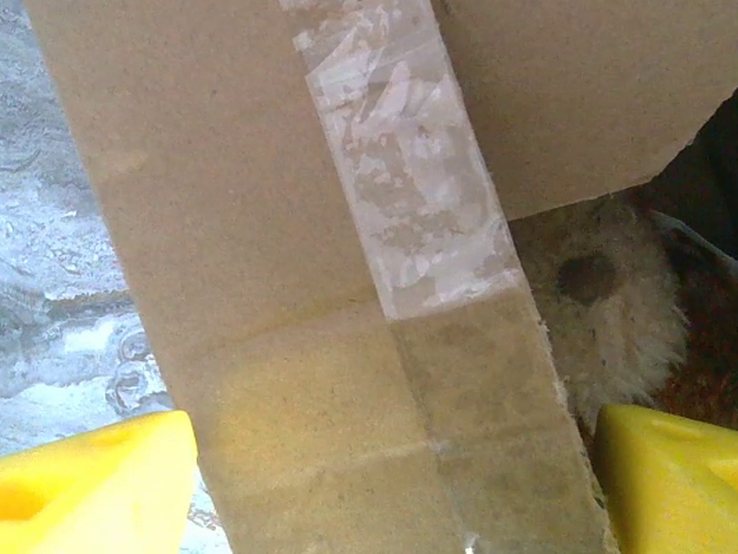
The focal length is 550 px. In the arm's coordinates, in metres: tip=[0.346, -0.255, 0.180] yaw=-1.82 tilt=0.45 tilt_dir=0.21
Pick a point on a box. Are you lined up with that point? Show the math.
Box: pixel (247, 58)
Where the gripper would land: (389, 438)
Gap right in the picture ~ -0.017 m
Gap up in the picture ~ 0.061 m
Picture right, in the arm's axes = (cos(yaw), sin(yaw)) = (cos(-1.82), sin(-1.82)) = (-0.247, -0.969)
Picture up, in the arm's axes = (-sin(yaw), cos(yaw)) = (0.969, -0.247)
Move = gap right * picture right + gap up * picture up = -0.017 * (-0.247, -0.969) + 0.061 * (0.969, -0.247) = (0.063, 0.001) m
Goal = tip + move = (0.346, -0.255) + (0.063, 0.001) = (0.409, -0.254) m
Distance to move = sqrt(0.063**2 + 0.001**2) = 0.063 m
Lined up (within 0.02 m)? 0.063 >= 0.02, so no
